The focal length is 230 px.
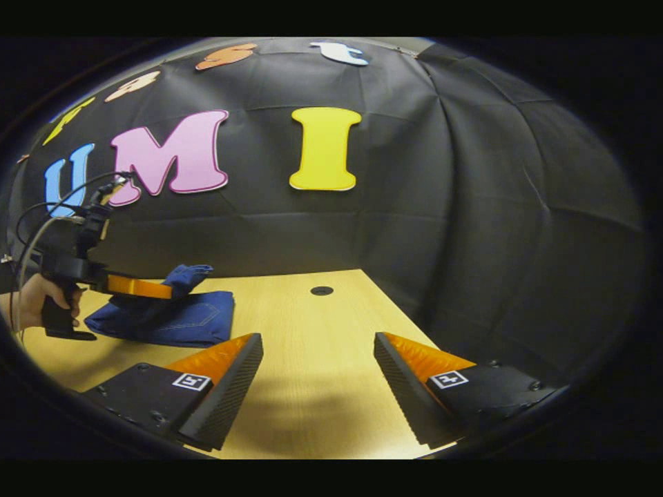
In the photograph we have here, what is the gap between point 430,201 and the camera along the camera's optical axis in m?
0.628

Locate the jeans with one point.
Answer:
[176, 319]

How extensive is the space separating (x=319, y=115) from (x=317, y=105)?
0.045m

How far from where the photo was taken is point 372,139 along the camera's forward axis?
54.9 cm

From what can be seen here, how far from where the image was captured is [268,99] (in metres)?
0.455

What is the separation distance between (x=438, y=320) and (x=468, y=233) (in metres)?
0.369

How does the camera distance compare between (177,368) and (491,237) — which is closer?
(177,368)

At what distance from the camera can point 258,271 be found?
2.061ft

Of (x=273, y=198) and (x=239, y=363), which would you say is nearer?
(x=239, y=363)

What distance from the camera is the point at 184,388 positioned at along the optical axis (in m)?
0.055

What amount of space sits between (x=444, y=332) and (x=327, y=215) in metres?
0.628

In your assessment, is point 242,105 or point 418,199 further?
point 418,199

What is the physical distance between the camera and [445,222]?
2.158 feet

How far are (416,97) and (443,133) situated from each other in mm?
160

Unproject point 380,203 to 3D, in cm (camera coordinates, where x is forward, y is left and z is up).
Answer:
(62.6, -14.4, 14.8)

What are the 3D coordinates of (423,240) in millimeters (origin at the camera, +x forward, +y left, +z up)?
(670, -296, 30)

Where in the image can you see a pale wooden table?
(314,386)

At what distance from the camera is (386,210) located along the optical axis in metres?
0.631

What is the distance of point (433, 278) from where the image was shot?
71.9 centimetres
